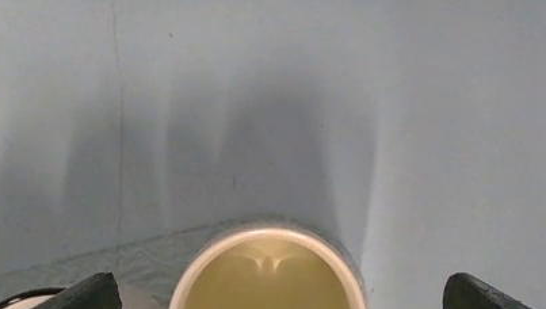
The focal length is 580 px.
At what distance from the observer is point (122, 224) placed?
342 millimetres

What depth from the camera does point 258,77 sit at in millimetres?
357

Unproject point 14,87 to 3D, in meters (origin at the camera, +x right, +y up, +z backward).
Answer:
(-0.154, 0.039, -0.354)

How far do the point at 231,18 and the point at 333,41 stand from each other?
64 millimetres

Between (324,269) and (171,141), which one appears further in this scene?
(171,141)

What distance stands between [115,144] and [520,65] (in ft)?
0.821

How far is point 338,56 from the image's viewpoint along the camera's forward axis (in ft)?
1.183

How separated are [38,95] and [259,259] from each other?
16.4cm

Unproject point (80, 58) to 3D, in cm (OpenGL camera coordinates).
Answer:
(-11.5, 5.6, -35.7)

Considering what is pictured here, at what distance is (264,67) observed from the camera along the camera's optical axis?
0.359 meters

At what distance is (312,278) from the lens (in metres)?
0.325

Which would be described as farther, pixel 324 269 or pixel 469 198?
pixel 469 198

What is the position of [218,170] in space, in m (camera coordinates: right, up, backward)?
(-0.032, -0.010, -0.348)

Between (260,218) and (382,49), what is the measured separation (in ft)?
0.416

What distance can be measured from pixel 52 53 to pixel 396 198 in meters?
0.223

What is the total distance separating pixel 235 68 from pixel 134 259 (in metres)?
0.128

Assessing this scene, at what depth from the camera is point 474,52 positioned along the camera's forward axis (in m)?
0.363

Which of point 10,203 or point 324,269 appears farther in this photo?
point 10,203

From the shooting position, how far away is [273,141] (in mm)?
352

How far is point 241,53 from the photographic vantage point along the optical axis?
360 millimetres

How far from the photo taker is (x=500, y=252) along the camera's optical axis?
344 mm
